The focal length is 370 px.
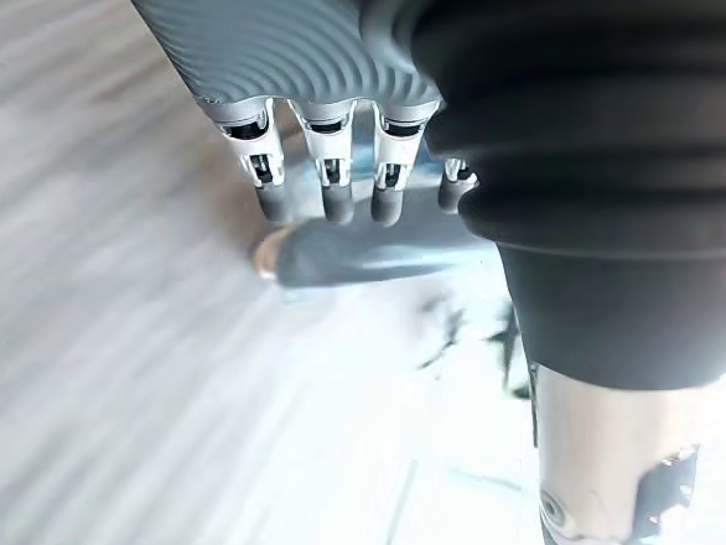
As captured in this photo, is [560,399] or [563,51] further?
[560,399]

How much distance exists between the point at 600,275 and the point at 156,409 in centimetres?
78.6

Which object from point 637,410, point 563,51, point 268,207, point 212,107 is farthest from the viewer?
point 268,207

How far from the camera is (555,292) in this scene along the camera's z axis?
7.4 centimetres

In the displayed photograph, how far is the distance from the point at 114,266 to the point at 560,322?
2.477ft

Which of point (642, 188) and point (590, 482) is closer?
point (642, 188)

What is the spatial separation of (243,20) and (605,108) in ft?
0.220

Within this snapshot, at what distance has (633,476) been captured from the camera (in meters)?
0.079

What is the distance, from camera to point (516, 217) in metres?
0.065

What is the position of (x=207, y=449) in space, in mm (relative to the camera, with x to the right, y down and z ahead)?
(-319, 363, 760)

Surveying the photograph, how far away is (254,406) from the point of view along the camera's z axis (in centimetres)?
87.6

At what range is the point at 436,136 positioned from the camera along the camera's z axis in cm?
7.5

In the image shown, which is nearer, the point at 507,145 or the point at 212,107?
the point at 507,145

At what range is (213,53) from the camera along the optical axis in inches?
3.37

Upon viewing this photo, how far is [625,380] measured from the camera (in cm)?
7.2

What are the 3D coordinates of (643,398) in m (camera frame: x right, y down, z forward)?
(0.056, 0.025, 0.072)

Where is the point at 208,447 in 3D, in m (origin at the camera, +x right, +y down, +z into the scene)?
(-0.318, 0.362, 0.764)

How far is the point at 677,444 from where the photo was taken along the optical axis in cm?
7.4

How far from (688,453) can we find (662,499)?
1.3cm

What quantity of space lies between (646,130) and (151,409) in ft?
2.619

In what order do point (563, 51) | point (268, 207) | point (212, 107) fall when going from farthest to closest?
1. point (268, 207)
2. point (212, 107)
3. point (563, 51)

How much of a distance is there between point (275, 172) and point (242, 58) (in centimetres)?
6.7

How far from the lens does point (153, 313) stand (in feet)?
2.322
